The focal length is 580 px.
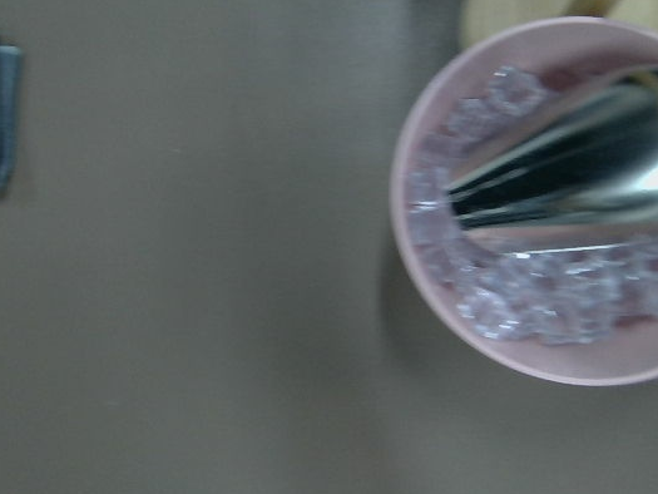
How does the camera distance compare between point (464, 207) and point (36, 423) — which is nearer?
point (464, 207)

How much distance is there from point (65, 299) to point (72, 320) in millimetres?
17

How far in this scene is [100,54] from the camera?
442mm

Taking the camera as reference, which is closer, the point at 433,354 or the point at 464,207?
the point at 464,207

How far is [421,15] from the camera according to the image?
16.81 inches

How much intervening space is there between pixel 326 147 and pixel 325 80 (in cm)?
5.0

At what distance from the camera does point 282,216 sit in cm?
42.1

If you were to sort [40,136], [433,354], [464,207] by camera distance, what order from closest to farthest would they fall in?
1. [464,207]
2. [433,354]
3. [40,136]

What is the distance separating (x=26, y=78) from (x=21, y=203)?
9.9 centimetres

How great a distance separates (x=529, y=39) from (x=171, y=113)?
0.26m

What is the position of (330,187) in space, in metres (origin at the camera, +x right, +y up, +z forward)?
(0.001, 0.043, 0.419)

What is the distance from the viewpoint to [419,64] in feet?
1.39

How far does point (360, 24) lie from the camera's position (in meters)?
0.43

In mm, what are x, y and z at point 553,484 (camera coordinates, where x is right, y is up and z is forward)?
(154, -163, 403)

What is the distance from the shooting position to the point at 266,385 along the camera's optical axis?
1.371 feet

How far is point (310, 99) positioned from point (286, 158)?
0.154ft

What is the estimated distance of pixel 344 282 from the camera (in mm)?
415

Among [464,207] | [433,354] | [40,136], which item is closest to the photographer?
[464,207]

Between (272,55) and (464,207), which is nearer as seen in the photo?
(464,207)

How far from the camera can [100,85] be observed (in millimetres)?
440

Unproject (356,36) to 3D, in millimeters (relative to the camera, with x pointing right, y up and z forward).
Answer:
(20, 155, 428)

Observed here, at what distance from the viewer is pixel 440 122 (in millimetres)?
331
